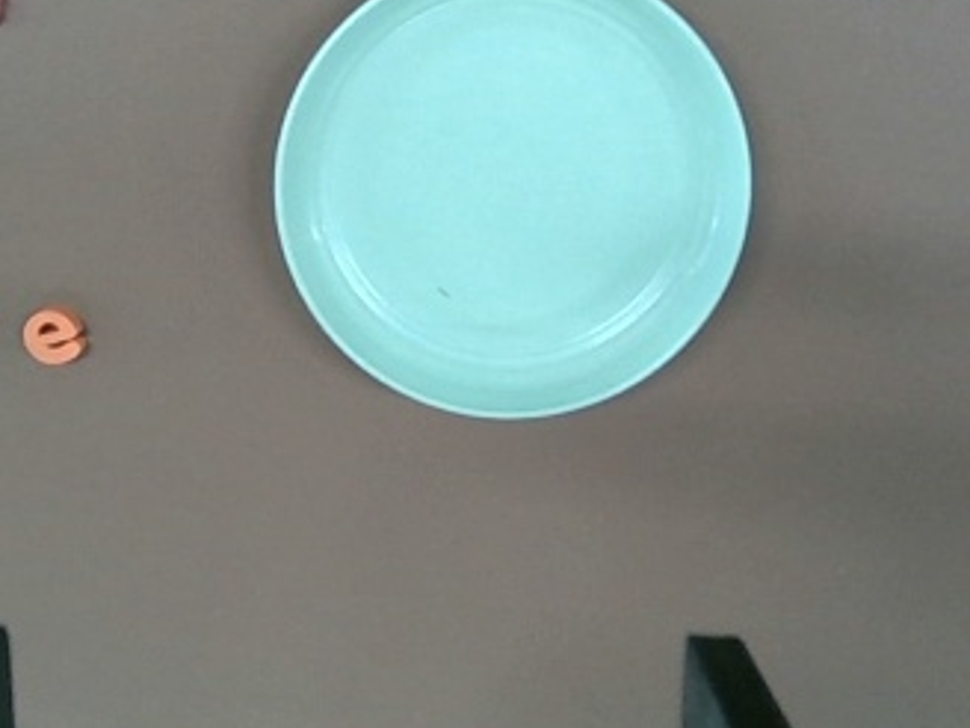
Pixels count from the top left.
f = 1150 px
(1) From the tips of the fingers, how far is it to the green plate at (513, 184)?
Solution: 14 inches
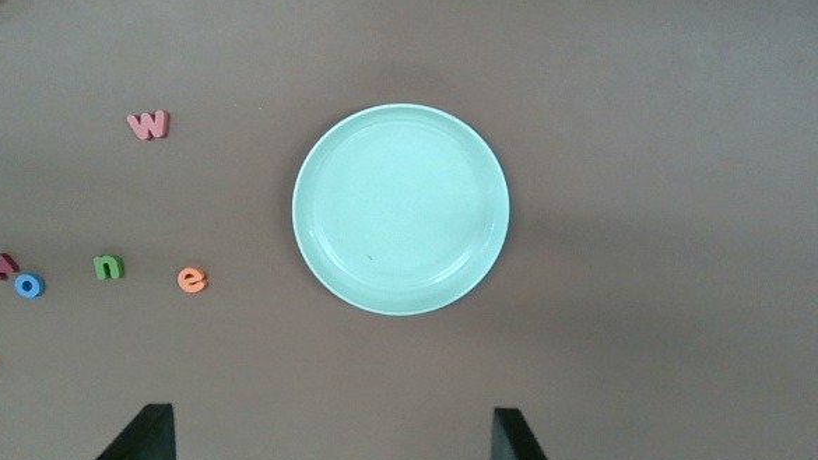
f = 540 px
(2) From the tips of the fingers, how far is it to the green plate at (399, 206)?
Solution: 14 inches
